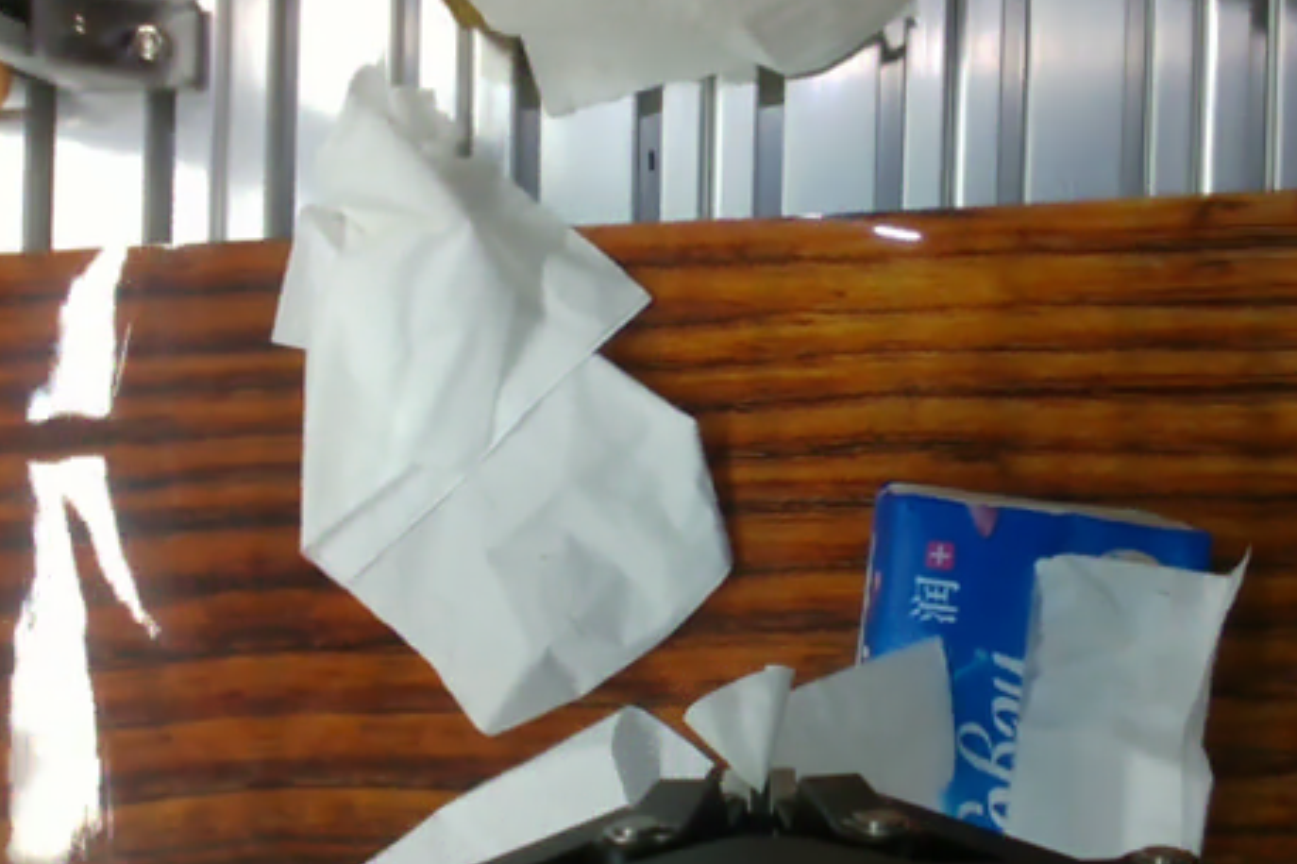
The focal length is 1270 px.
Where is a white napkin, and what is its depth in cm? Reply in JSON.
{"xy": [511, 522], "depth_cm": 40.3}
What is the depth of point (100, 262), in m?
0.417
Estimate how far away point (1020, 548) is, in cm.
36.6
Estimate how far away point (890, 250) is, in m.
0.414
